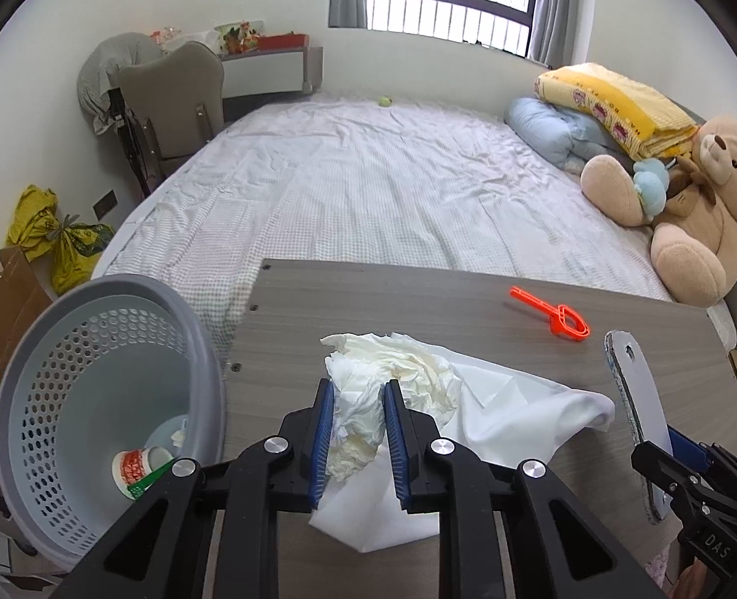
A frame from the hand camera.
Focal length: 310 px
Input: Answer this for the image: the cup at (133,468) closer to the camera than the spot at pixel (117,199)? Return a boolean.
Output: true
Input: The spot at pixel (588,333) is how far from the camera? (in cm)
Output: In camera coordinates, the spot at pixel (588,333) has a depth of 24.1 cm.
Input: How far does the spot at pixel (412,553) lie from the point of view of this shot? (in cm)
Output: The spot at pixel (412,553) has a depth from the camera of 13.0 cm.
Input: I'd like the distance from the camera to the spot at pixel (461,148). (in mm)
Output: The spot at pixel (461,148) lies at roughly 835 mm from the camera.
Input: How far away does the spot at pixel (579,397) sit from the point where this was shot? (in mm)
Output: The spot at pixel (579,397) lies at roughly 165 mm from the camera.
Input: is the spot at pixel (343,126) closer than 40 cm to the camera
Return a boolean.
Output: false
